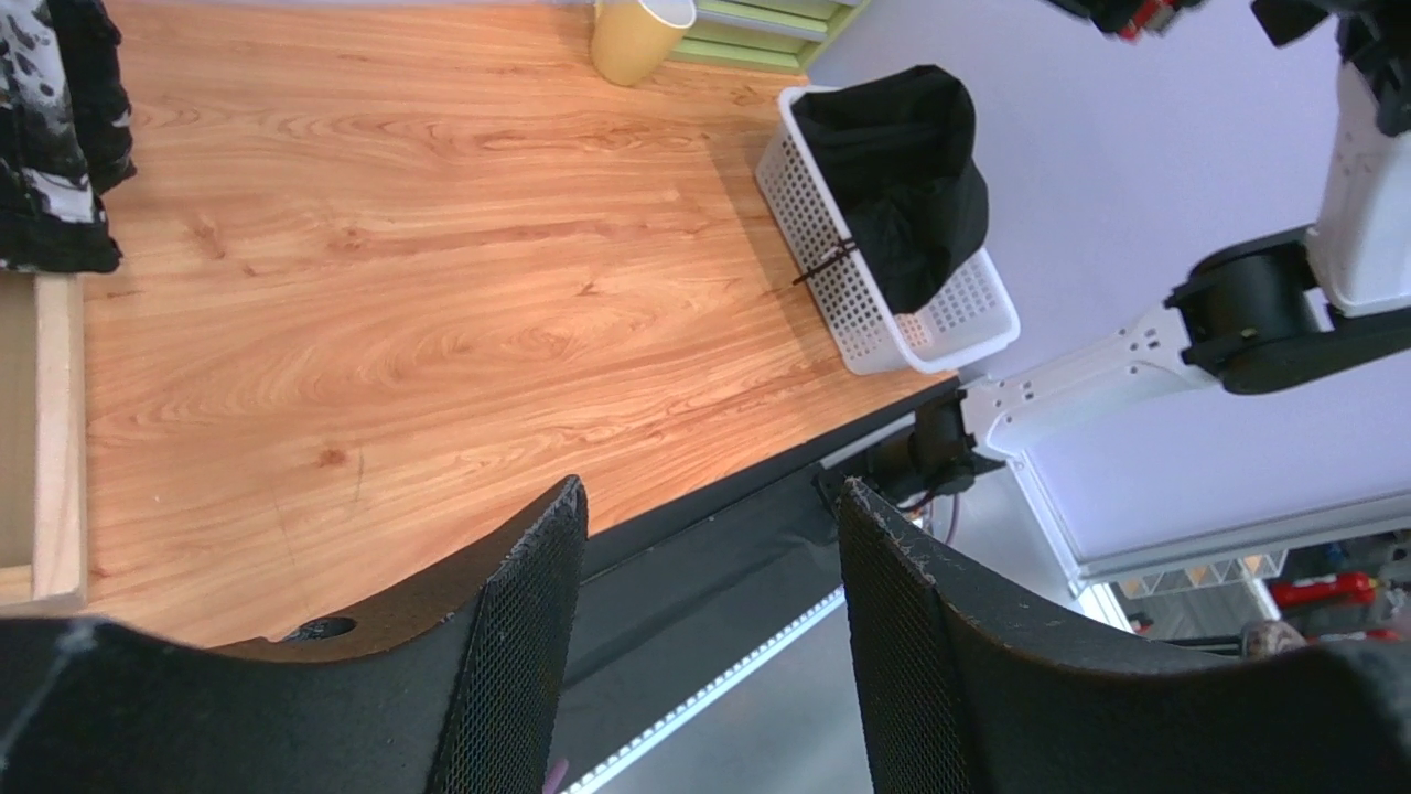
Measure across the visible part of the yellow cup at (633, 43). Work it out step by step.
Actual size: about 9.5 cm
Edges: (590, 43), (678, 43)
Apparent size = 678 - 590 = 88 px
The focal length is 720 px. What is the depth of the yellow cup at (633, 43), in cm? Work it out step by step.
Distance = focal length * actual size / apparent size = 720 * 9.5 / 88 = 77.7 cm
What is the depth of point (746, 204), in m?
0.833
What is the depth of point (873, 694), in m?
0.116
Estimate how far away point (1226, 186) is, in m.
0.742
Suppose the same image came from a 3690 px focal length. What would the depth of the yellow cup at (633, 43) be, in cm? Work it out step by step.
Distance = focal length * actual size / apparent size = 3690 * 9.5 / 88 = 398.4 cm
